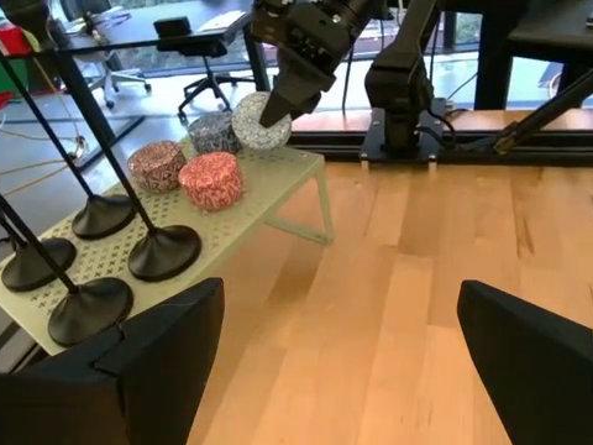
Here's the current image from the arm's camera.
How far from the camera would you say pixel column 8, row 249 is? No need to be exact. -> Approximately 2248 mm
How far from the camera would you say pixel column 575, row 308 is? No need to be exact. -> Approximately 410 mm
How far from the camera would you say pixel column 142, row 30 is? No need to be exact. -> Approximately 2086 mm
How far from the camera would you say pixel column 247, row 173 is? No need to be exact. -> Approximately 464 mm
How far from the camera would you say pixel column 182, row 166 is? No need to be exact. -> Approximately 459 mm
